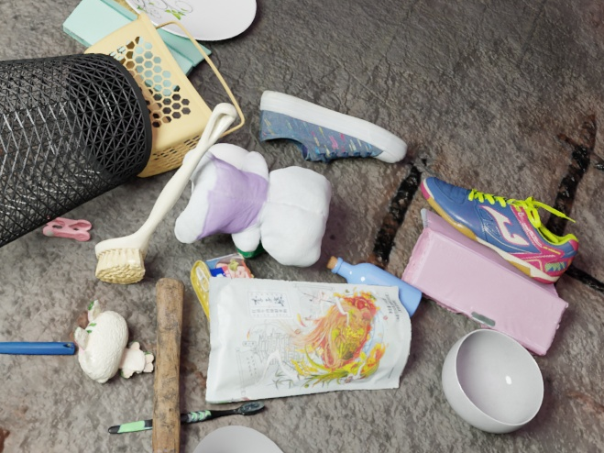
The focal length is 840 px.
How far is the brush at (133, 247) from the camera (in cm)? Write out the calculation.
Edges: (220, 103), (113, 283)
Physical size parallel to the image plane ≈ 24.3 cm
Size in the image = √((220 − 113)² + (283 − 103)²) = 209 px
Distance from the camera = focal length × physical size ÷ size in the image = 840 × 24.3 ÷ 209 = 97.7 cm
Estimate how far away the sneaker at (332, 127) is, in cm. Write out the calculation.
Edges: (260, 109), (403, 158)
Physical size parallel to the image plane ≈ 22.4 cm
Size in the image = √((403 − 260)² + (158 − 109)²) = 151 px
Distance from the camera = focal length × physical size ÷ size in the image = 840 × 22.4 ÷ 151 = 124.6 cm
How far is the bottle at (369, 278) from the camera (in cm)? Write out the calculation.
Edges: (330, 257), (419, 304)
Physical size parallel to the image plane ≈ 13.4 cm
Size in the image = √((419 − 330)² + (304 − 257)²) = 101 px
Distance from the camera = focal length × physical size ÷ size in the image = 840 × 13.4 ÷ 101 = 111.4 cm
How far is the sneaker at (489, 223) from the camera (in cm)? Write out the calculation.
Edges: (425, 178), (567, 269)
Physical size parallel to the image plane ≈ 24.7 cm
Size in the image = √((567 − 425)² + (269 − 178)²) = 169 px
Distance from the camera = focal length × physical size ÷ size in the image = 840 × 24.7 ÷ 169 = 122.8 cm
